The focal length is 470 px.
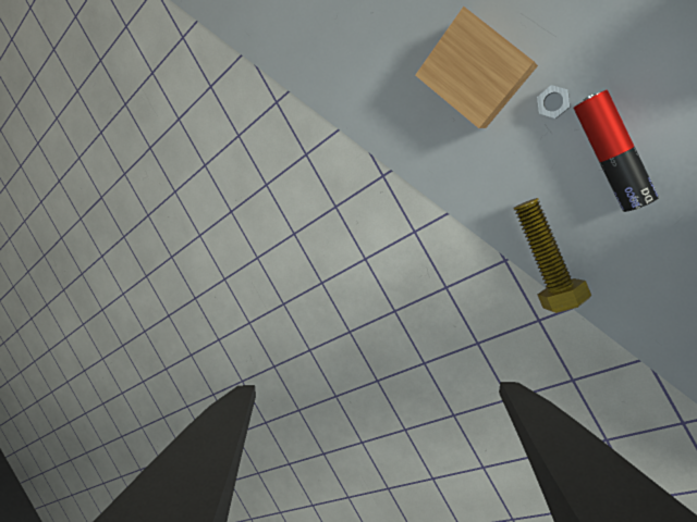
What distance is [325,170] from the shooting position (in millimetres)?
352

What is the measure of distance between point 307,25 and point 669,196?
0.25 metres

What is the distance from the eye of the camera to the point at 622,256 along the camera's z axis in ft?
0.91

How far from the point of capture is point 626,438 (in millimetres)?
304

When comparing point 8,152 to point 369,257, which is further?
point 8,152

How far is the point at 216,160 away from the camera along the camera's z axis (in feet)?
1.29

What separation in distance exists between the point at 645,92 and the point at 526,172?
0.07 meters

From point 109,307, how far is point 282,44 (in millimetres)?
341

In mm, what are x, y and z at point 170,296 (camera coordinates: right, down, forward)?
(-175, 35, 462)

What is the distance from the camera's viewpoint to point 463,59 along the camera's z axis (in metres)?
0.27

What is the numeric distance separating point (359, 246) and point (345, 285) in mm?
35

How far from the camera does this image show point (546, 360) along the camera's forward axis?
0.31 m

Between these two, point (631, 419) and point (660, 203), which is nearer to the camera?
point (660, 203)

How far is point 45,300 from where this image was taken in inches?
22.12

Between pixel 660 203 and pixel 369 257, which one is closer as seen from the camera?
pixel 660 203

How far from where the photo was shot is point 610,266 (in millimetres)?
282

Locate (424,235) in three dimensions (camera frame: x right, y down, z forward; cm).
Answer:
(5.3, -1.8, 33.0)
